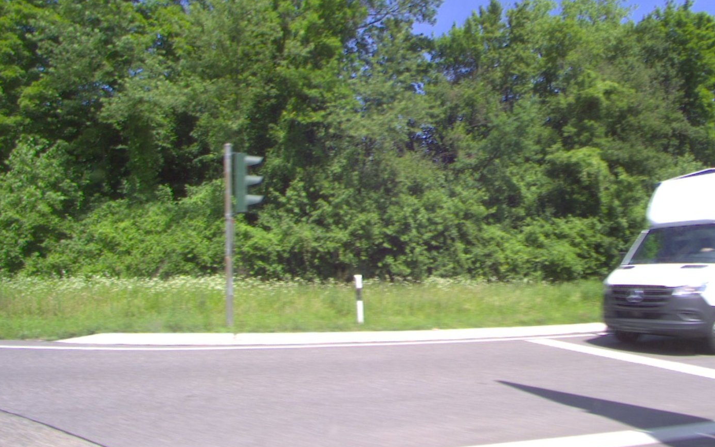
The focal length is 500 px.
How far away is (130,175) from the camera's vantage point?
26802 mm

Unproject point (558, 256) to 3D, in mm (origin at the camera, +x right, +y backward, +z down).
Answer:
(8964, -21621, 1418)

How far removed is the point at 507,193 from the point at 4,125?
22330 mm

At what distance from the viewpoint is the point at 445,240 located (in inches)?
887

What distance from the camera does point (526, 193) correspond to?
25.2m

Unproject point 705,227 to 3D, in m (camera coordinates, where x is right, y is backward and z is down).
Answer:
(6.11, -8.31, 0.05)

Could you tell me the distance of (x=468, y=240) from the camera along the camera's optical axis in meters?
22.5

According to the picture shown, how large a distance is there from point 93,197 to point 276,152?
7948 millimetres

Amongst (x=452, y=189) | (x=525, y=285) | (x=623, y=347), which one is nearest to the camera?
(x=623, y=347)

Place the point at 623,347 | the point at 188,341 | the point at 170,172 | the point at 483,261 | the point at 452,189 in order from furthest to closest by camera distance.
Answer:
the point at 170,172
the point at 452,189
the point at 483,261
the point at 188,341
the point at 623,347

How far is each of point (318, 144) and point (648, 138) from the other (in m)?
20.0

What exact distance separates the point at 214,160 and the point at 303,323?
13.0 meters

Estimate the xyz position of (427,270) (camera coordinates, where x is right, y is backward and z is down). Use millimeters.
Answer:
(3210, -22625, 2070)

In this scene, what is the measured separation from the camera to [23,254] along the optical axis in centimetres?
1967

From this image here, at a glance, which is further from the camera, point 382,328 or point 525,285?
point 525,285

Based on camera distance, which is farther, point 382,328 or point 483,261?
point 483,261

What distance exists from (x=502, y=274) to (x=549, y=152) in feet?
23.2

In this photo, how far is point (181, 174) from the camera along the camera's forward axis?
30047 mm

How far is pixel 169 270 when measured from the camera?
19.5 m

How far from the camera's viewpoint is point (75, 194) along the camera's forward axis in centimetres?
2076

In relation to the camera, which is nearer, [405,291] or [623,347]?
[623,347]

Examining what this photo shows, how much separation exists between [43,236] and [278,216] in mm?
8616

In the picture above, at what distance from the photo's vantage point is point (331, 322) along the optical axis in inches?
436
